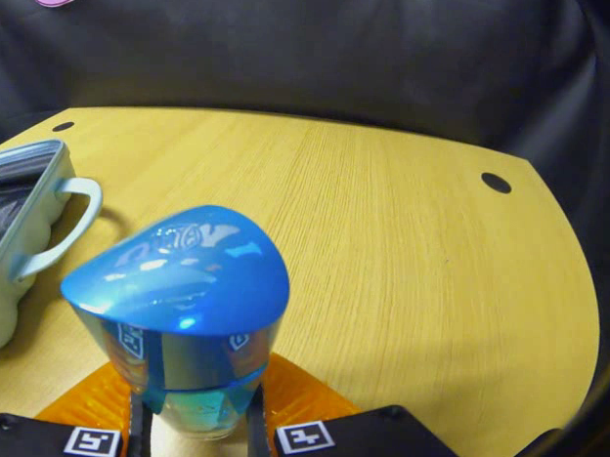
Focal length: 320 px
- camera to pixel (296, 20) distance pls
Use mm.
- Roughly 446 mm.
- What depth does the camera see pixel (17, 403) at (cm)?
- Its depth is about 12.9 cm.
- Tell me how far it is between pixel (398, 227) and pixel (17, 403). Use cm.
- approx 41.6 cm
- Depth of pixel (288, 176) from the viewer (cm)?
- Roughly 41.5 cm.
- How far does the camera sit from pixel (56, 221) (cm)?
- Somewhere near 28.4 cm.
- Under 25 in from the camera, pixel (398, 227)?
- yes
